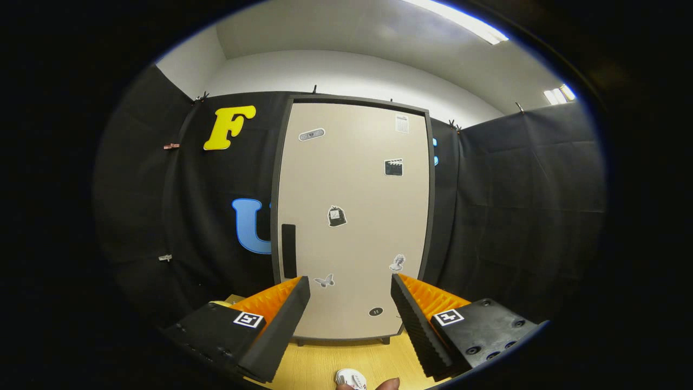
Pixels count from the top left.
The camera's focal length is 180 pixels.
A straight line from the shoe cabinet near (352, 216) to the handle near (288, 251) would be 16.1 cm long.
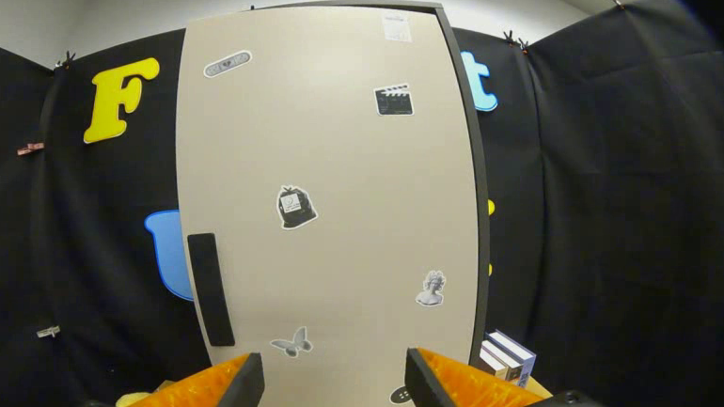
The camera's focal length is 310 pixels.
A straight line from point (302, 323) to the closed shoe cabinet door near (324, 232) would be 11.9 cm long.
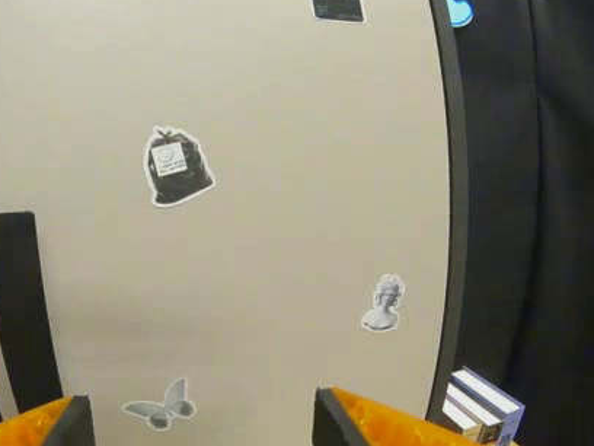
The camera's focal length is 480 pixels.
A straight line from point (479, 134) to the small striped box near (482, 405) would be 68.1 cm long.
